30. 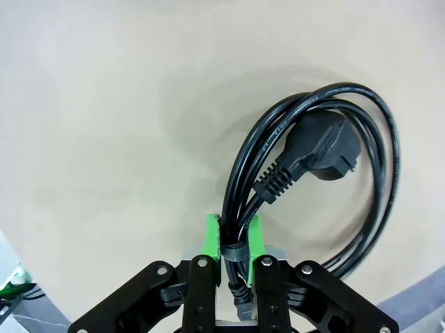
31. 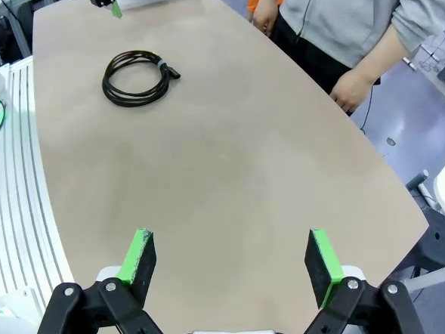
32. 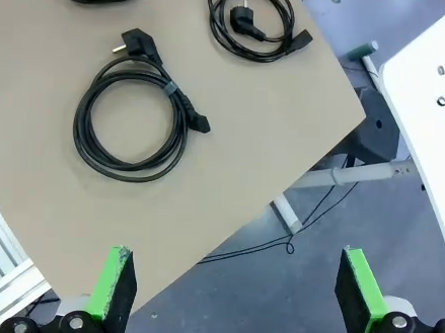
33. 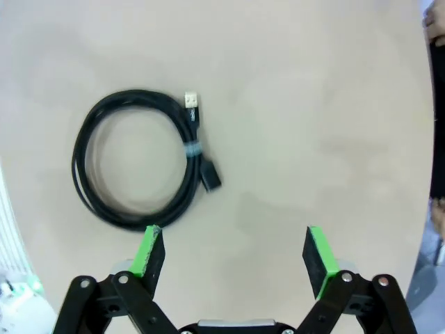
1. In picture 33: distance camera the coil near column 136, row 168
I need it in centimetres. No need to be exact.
26 cm
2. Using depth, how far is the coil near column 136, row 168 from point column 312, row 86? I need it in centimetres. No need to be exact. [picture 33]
20 cm
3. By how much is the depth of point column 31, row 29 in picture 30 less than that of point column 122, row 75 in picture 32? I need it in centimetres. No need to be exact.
32 cm
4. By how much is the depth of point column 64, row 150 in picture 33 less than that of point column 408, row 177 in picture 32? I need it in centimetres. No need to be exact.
177 cm
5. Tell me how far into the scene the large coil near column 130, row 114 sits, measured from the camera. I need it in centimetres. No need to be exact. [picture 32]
47 cm
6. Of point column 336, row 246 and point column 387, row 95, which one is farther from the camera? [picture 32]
Point column 336, row 246
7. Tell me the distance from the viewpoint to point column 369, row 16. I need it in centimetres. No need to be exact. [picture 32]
205 cm
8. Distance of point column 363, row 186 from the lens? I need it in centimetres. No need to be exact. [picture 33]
26 cm
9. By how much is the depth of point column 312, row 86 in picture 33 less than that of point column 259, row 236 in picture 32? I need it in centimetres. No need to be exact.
131 cm
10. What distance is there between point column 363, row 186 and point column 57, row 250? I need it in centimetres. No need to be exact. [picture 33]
41 cm
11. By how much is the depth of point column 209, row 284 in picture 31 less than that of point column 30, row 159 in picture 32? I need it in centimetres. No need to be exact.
6 cm
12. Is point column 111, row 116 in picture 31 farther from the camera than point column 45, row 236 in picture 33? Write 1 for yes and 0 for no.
1
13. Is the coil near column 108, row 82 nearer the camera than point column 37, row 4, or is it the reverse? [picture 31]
The coil near column 108, row 82
